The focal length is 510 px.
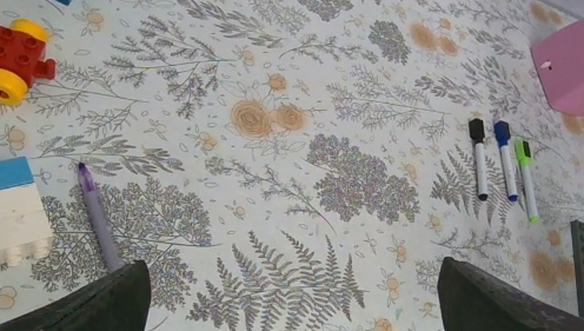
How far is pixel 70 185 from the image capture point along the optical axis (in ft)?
1.214

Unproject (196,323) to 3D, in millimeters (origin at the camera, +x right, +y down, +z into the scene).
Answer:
(-70, 116, 364)

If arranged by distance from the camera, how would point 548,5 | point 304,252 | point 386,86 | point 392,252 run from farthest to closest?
point 548,5 → point 386,86 → point 392,252 → point 304,252

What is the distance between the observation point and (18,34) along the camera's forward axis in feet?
1.229

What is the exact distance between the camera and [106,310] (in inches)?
4.46

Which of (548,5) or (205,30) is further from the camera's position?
(548,5)

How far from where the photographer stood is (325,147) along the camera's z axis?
0.491m

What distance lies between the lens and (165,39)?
46.6 cm

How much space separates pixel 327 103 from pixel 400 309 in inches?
8.43

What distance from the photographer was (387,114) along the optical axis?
55.1 cm

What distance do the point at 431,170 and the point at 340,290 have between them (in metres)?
0.187

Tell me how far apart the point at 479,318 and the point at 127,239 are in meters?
0.307

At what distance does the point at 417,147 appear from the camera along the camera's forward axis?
0.548 m

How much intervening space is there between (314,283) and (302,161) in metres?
0.115

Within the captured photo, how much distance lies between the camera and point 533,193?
59.3 centimetres

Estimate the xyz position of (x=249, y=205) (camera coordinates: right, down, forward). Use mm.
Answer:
(-36, 34, 427)

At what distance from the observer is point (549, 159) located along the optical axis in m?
0.649

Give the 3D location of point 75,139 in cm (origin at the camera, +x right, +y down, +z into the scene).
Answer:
(-16.3, -1.9, 38.8)

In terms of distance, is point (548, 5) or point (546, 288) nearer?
point (546, 288)

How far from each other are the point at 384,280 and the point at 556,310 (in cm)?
36.5

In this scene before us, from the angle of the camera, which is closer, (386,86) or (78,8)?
(78,8)

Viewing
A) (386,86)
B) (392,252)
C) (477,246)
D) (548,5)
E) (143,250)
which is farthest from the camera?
(548,5)

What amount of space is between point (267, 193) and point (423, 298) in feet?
0.579
